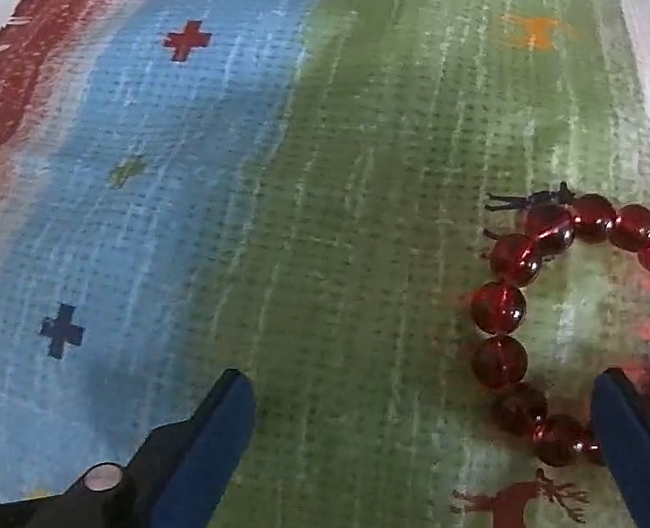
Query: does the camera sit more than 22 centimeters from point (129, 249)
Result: no
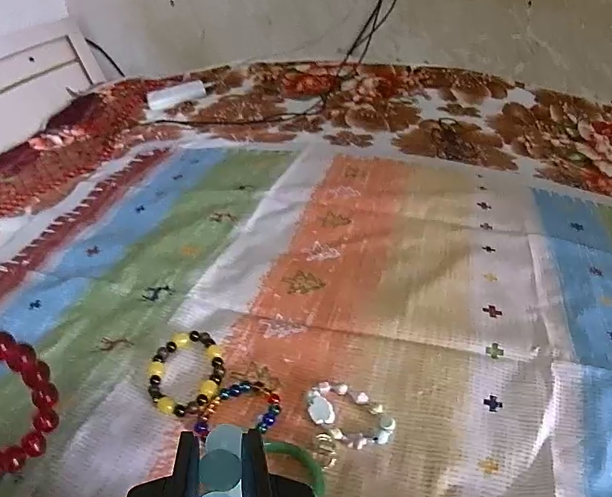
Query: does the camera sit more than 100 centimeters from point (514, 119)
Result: no
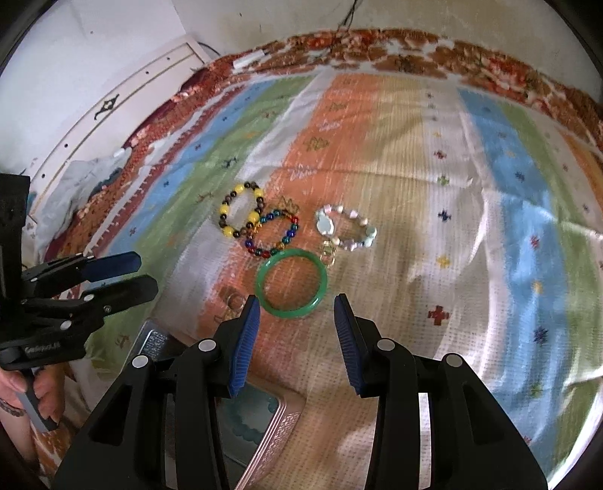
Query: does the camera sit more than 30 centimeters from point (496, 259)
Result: no
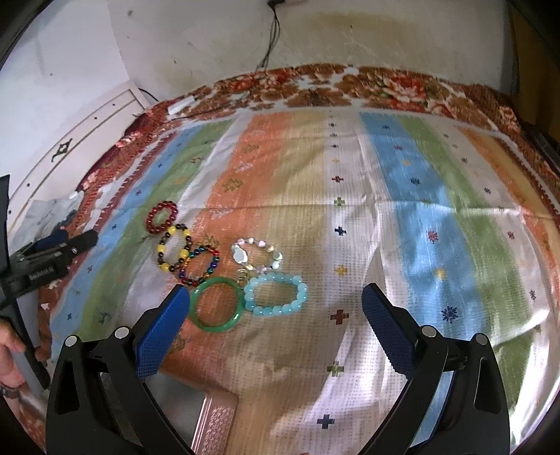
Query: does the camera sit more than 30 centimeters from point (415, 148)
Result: yes
